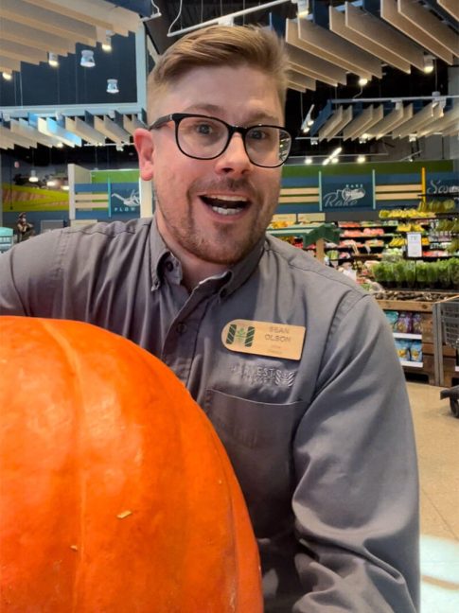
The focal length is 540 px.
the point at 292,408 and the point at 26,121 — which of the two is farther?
the point at 26,121

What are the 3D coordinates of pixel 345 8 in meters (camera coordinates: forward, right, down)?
(6.05, 1.31, -3.36)

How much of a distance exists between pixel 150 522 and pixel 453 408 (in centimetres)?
478

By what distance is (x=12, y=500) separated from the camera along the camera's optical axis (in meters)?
0.52

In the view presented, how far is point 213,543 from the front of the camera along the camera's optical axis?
1.96ft

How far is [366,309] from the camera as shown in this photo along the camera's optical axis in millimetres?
1025

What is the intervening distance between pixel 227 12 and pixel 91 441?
50.2ft

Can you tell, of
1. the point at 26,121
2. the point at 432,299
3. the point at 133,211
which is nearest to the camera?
the point at 432,299

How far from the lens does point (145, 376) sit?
2.22 feet

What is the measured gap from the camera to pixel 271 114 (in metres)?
1.05

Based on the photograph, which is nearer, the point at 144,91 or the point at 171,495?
the point at 171,495

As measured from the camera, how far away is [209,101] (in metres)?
1.02

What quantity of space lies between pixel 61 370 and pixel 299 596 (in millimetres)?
627

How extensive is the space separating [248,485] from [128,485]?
1.57 ft

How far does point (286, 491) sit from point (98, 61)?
13.8 m

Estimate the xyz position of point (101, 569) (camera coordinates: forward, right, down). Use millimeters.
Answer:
(524, -124, 256)

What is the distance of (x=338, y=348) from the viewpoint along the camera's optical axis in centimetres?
97

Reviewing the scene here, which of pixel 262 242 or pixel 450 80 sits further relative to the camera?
pixel 450 80

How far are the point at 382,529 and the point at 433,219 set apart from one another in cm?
1228

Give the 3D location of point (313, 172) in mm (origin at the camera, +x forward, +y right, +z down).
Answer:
(16266, 2546, -4048)

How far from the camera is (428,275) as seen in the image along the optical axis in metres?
6.77

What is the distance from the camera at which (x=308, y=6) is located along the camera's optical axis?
20.7 ft

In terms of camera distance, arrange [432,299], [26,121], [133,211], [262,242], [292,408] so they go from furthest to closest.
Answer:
1. [133,211]
2. [26,121]
3. [432,299]
4. [262,242]
5. [292,408]
